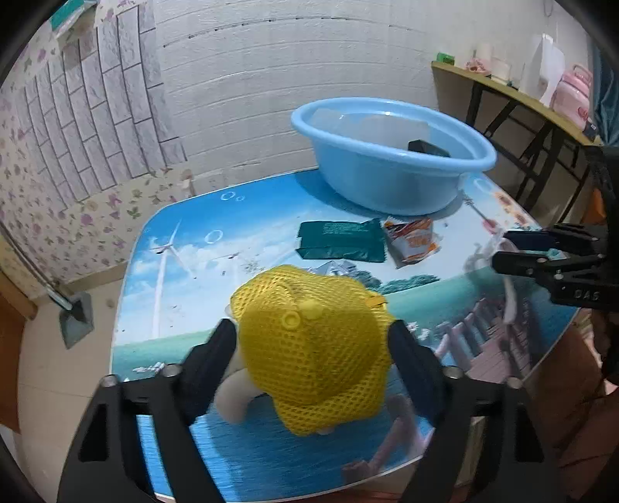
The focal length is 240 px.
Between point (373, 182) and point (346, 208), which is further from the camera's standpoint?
point (346, 208)

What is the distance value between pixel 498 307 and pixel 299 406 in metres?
0.20

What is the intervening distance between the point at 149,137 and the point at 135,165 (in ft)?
0.37

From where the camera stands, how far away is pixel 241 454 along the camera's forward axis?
0.11m

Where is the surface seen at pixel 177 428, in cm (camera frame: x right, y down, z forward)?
(-3.6, 4.6, 4.4)

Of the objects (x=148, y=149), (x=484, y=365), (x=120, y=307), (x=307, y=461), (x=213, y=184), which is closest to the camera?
(x=307, y=461)

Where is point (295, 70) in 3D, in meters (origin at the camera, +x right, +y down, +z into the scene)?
(-0.045, -0.550, 0.531)

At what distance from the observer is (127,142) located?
0.51 meters

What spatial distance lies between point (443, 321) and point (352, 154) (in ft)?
0.53

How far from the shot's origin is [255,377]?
111mm

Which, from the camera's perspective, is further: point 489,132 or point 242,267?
point 489,132

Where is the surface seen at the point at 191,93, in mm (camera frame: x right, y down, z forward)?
(-341, -472, 492)

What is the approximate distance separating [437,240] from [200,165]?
2.390 feet

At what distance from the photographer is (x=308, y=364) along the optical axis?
102 mm

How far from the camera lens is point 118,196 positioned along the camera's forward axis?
631mm

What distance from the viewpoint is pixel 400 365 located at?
8.7 centimetres

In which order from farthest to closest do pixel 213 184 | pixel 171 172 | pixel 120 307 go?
pixel 213 184 → pixel 171 172 → pixel 120 307

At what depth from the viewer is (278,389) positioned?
105 mm

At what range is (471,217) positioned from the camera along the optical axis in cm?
25.8

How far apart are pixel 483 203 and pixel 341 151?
9.65 inches

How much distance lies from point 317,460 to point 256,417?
0.165 ft

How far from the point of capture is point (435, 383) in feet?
0.21

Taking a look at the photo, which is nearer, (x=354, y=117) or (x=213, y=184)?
(x=354, y=117)
